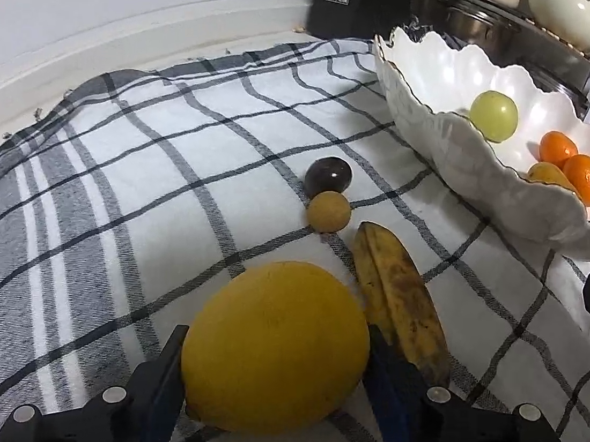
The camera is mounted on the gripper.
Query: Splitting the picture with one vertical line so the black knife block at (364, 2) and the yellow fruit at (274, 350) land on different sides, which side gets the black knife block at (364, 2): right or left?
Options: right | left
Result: right
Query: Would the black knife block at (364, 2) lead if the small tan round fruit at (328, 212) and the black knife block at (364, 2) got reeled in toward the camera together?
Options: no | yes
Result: no
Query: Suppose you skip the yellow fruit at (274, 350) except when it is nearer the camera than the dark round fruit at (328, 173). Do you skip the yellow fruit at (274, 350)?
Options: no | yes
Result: no
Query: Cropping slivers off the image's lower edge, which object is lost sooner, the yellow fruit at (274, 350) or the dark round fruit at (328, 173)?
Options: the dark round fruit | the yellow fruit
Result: the yellow fruit
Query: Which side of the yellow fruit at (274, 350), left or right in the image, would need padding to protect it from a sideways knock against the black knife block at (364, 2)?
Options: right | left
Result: right
